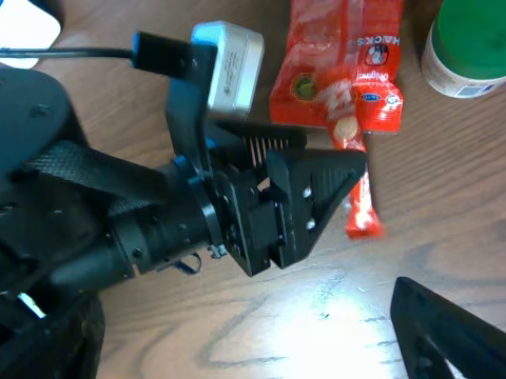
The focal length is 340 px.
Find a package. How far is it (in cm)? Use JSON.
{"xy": [336, 93], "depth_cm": 28.2}
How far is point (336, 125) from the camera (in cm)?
28.2
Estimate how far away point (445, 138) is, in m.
0.283
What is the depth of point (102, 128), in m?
0.418
